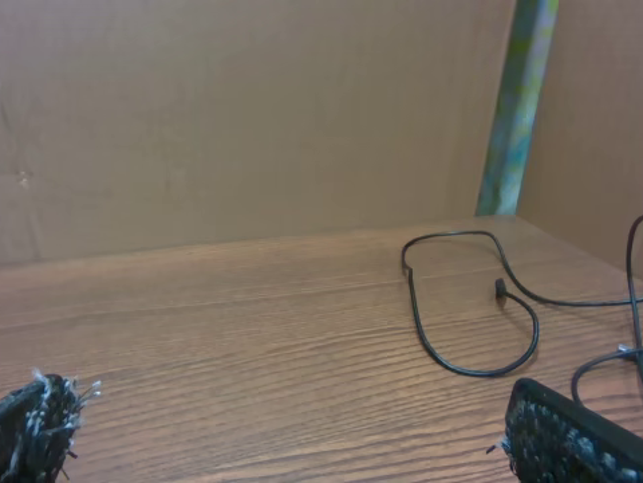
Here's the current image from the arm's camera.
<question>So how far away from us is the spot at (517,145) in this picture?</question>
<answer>71.1cm</answer>
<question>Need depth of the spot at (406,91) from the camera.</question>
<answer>62.7cm</answer>
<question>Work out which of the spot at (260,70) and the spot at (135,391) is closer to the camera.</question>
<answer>the spot at (135,391)</answer>
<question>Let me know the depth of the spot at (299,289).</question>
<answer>51.6cm</answer>
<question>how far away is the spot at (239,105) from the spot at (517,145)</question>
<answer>44.8cm</answer>
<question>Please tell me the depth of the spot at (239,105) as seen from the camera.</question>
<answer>56.6cm</answer>
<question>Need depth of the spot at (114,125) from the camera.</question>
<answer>53.2cm</answer>
